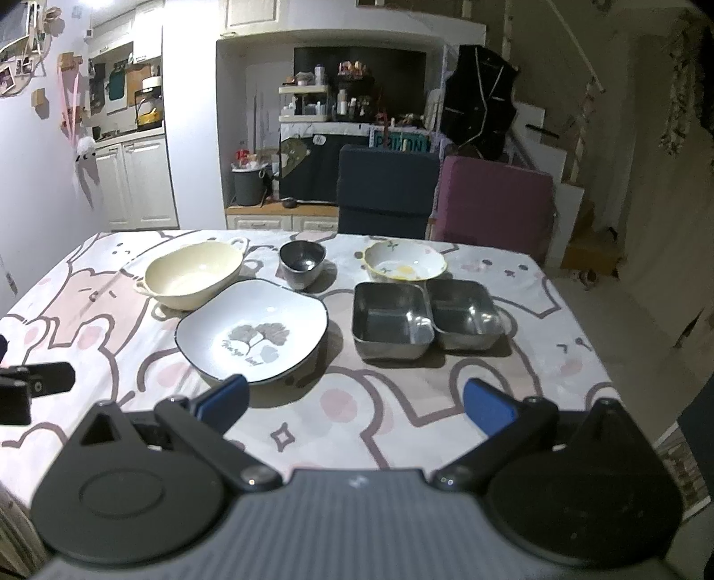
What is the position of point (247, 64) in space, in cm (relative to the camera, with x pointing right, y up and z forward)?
(-84.0, 182.2, 195.8)

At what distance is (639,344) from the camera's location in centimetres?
159.3

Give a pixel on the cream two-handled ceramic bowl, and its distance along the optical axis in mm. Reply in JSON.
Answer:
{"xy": [193, 275], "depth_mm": 576}

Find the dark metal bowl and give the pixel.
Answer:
(301, 264)

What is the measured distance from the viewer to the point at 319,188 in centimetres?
220.7

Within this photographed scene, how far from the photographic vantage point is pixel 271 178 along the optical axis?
2.28 metres

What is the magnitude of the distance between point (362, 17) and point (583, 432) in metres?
2.17

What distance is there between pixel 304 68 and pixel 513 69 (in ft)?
4.74

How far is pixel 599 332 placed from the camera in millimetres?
1686

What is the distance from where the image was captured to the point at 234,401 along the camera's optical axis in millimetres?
111

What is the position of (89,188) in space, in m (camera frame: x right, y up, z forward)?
(-1.081, 0.459, 0.949)

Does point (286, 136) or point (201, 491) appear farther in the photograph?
point (286, 136)

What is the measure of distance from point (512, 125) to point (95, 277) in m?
2.24

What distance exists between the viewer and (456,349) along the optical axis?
18.05 inches

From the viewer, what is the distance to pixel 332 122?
1.94m

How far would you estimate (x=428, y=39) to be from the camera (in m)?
1.55

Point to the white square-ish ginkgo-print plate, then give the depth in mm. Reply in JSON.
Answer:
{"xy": [252, 332], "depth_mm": 468}

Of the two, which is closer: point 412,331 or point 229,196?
point 412,331

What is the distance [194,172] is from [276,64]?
102.9cm
